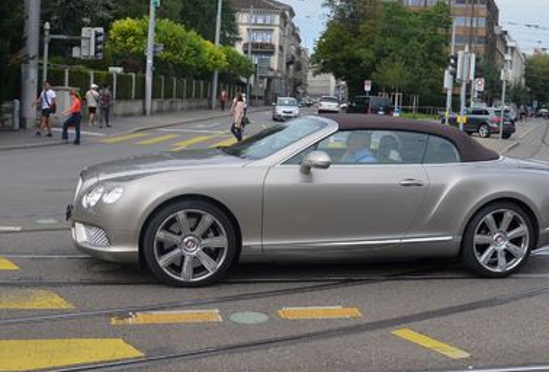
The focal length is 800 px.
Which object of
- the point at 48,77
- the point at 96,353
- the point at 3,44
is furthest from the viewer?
the point at 48,77

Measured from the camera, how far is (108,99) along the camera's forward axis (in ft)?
110

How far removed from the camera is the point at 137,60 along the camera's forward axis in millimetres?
50529

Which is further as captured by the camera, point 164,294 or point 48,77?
point 48,77

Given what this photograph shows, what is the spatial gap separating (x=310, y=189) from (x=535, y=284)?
2.41 meters

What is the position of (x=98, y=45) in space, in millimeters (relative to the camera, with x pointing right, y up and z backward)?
(-6316, 5048, -29265)

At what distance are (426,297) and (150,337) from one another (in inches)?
98.3

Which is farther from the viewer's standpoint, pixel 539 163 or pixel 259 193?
pixel 539 163

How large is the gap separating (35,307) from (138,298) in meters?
0.77

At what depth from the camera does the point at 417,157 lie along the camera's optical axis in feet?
24.4

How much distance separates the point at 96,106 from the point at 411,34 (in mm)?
41077

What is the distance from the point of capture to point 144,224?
6705 millimetres

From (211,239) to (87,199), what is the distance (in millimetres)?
1099

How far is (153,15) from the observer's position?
40.7 m

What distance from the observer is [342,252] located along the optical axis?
23.3ft

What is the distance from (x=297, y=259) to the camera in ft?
23.0

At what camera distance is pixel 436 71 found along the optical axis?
67.8m

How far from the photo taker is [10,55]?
81.2 ft

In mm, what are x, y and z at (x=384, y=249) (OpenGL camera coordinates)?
(996, -575, -7205)

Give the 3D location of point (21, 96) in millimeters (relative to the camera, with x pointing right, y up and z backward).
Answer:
(-8421, 2990, -27424)

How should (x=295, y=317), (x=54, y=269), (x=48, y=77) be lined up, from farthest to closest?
(x=48, y=77) > (x=54, y=269) > (x=295, y=317)

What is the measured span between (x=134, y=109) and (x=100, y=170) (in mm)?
37644

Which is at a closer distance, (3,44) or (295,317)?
(295,317)
